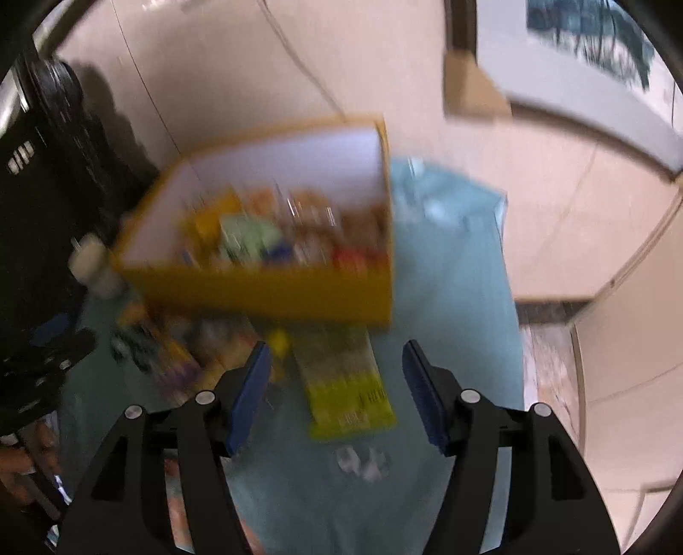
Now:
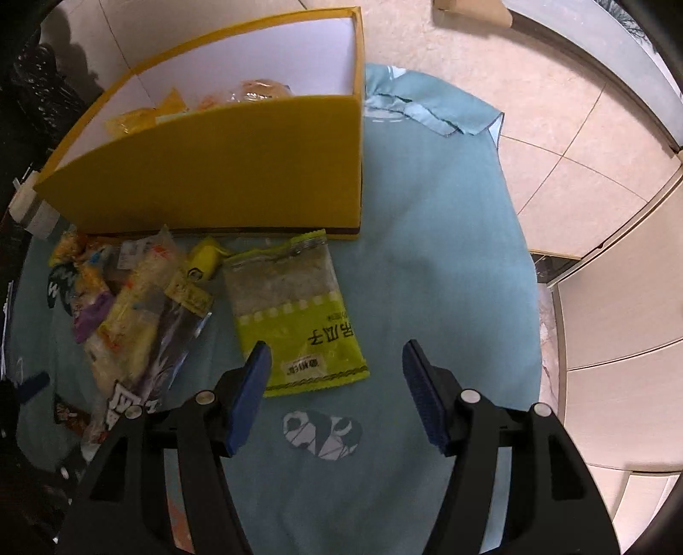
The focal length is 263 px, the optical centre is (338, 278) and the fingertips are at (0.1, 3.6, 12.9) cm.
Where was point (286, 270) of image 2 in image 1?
[339, 353]
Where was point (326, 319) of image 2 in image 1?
[368, 386]
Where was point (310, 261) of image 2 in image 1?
[355, 346]
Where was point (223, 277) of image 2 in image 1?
[295, 359]
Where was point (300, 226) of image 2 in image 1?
[344, 319]
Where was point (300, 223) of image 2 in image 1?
[344, 317]
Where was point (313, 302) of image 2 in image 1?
[359, 374]
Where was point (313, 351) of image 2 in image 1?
[359, 407]
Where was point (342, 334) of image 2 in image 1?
[379, 396]
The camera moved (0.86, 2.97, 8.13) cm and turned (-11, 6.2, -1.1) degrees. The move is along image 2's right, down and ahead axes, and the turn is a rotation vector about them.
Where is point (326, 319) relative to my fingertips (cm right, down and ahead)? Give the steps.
In image 1: (368, 386)
Lens distortion: too large to triangulate
Depth by eye ≈ 15.9 cm
Right of the camera = (x − centre x) × depth / focal length = (326 − 338) × 15.9 / 263 = -0.7 cm
Down from the camera = (y − centre y) × depth / focal length = (319 − 278) × 15.9 / 263 = 2.5 cm
Offset = (right, down, depth) − fingertips = (-0.7, 2.5, 15.9) − (0.1, 3.6, 12.9) = (-0.8, -1.1, 3.0) cm
Would the fingertips close on that exact spot? no
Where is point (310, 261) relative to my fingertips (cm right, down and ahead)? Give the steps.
In image 1: (355, 346)
Lens distortion: too large to triangulate
Depth by eye ≈ 17.3 cm
Right of the camera = (x − centre x) × depth / focal length = (310 − 338) × 17.3 / 263 = -1.8 cm
Down from the camera = (y − centre y) × depth / focal length = (261 − 278) × 17.3 / 263 = -1.1 cm
Offset = (right, down, depth) − fingertips = (-1.8, -1.1, 17.3) − (0.1, 3.6, 12.9) = (-1.9, -4.7, 4.4) cm
Would the fingertips close on that exact spot? no
